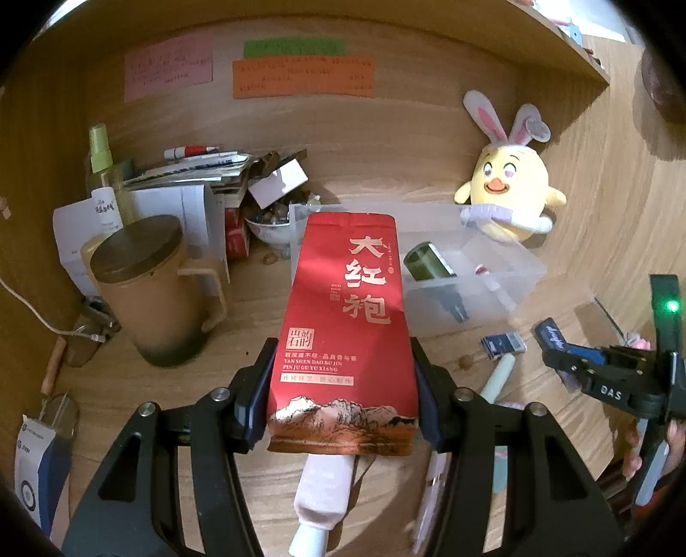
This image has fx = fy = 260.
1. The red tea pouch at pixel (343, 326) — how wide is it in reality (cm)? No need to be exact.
5 cm
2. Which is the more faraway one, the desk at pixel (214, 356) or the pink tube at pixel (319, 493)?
the desk
